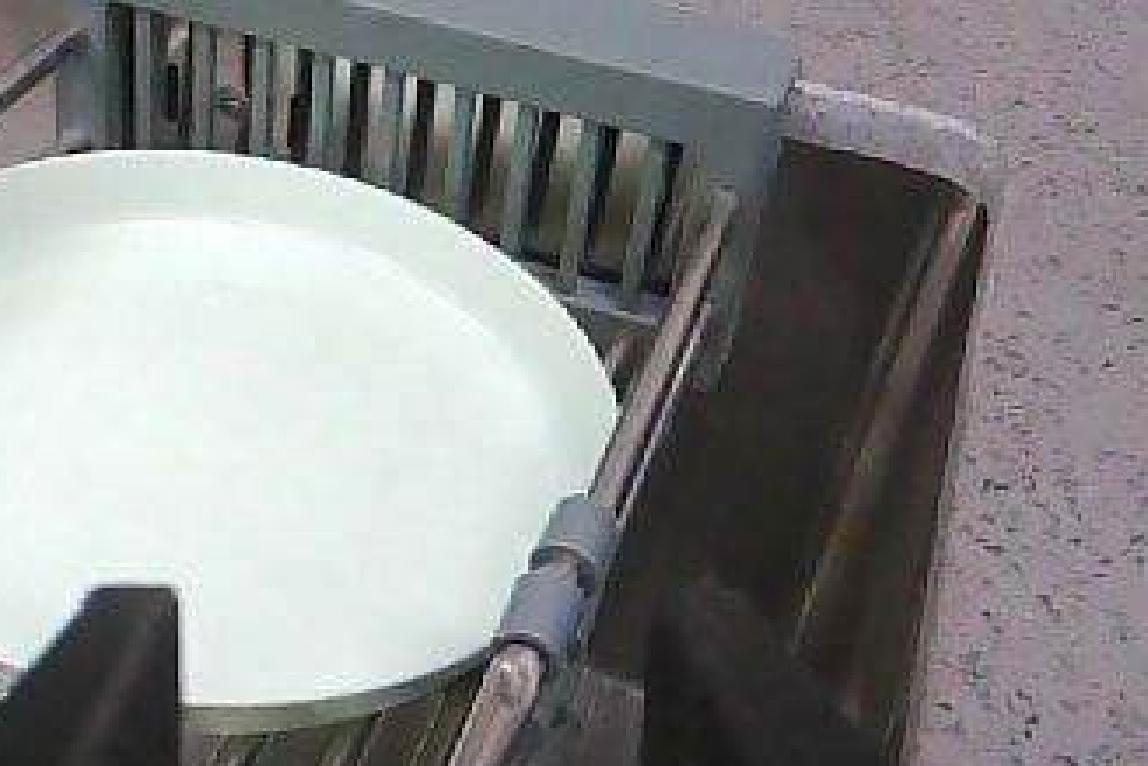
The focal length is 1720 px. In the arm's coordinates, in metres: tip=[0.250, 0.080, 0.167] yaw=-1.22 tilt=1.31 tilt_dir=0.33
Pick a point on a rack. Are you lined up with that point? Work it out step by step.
Rack: at (393, 89)
Going straight down, the gripper lands: below the image
Error right in the image ≈ 0.004 m
Error up in the image ≈ 0.310 m
Image right, in the arm's axes = (cos(yaw), sin(yaw)) = (cos(-1.22), sin(-1.22)) = (0.344, -0.939)
Image up, in the arm's axes = (-sin(yaw), cos(yaw)) = (0.939, 0.344)
Move = error right × image right + error up × image up = 0.004 × (0.344, -0.939) + 0.310 × (0.939, 0.344) = (0.292, 0.103) m
New position = tip + move = (0.250, 0.080) + (0.292, 0.103) = (0.542, 0.183) m
Length of the move = √(0.292² + 0.103²) = 0.310 m
Lined up (within 0.02 m)? 0.310 ≥ 0.02, so no
